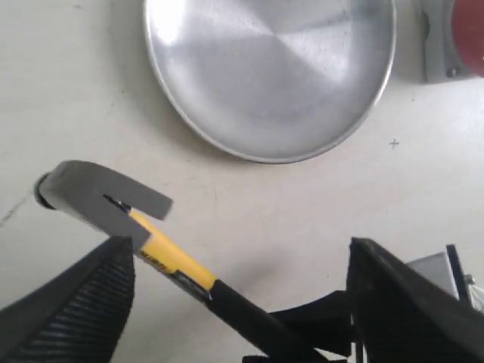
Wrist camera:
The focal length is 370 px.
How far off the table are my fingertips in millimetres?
The tips are 177 millimetres up.
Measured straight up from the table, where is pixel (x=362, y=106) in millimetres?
Its height is 15 millimetres.
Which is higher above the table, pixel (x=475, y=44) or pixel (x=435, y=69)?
It's pixel (x=475, y=44).
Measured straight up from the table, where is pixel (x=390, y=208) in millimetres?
It's 0 millimetres up.
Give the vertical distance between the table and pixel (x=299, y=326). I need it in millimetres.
It's 95 millimetres up.
